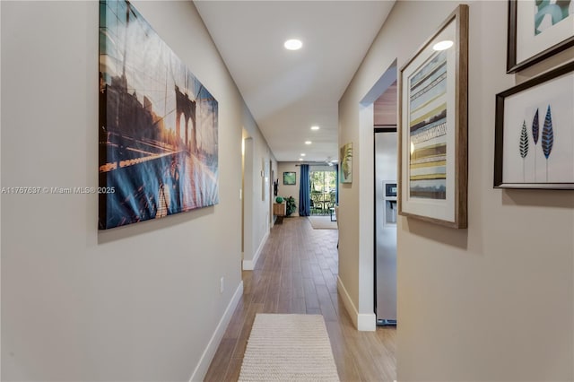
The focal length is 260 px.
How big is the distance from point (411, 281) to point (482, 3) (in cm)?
123

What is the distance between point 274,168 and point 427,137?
913 centimetres

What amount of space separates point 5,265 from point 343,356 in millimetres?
2144

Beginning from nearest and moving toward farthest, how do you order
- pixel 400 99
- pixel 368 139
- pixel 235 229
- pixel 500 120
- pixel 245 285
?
pixel 500 120
pixel 400 99
pixel 368 139
pixel 235 229
pixel 245 285

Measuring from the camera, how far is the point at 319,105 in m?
3.58

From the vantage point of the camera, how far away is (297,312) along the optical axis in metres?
2.72

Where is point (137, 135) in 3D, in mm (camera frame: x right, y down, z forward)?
(-569, -210, 987)

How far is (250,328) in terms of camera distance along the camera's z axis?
94.7 inches

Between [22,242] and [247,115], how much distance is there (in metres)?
3.37

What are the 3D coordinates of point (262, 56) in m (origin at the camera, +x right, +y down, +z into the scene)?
(-0.21, -1.16, 2.24)

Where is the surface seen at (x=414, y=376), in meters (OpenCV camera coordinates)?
(0.66, 0.95, 1.33)

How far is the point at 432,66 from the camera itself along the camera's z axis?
1.13 m

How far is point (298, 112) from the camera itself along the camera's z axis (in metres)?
3.92

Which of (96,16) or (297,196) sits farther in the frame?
(297,196)

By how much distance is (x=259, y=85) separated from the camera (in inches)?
113

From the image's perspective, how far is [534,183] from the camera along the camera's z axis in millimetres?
660

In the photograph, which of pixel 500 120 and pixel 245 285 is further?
pixel 245 285

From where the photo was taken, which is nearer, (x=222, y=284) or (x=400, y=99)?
(x=400, y=99)

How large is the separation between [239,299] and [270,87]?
8.06 ft

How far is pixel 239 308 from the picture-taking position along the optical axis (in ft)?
9.21

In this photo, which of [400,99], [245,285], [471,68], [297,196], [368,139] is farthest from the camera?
[297,196]

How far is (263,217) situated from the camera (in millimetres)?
6051

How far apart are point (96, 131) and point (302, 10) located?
144 cm
